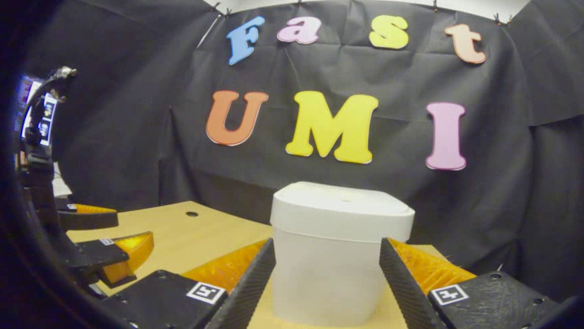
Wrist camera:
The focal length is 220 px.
Which one is farther, camera-wise: the point at x=351, y=38 or the point at x=496, y=219?
(a) the point at x=351, y=38
(b) the point at x=496, y=219
(a) the point at x=351, y=38

The point at x=242, y=1 vs the point at x=439, y=99: how much deeper into the scene is the first?
(a) 285 mm
(b) 492 mm
(b) 492 mm

Which is the closer of the two, the point at x=305, y=149 or the point at x=241, y=19?
(a) the point at x=241, y=19
(b) the point at x=305, y=149
(b) the point at x=305, y=149

What's the camera's distance to the point at x=320, y=74?
(a) 1483 mm
(b) 854 mm
(b) 854 mm

Not the pixel distance, the real one: how far is the point at x=351, y=38 from the point at x=496, y=219?
(a) 652 mm
(b) 2009 mm
(c) 372 mm
(d) 1145 mm
(d) 1145 mm

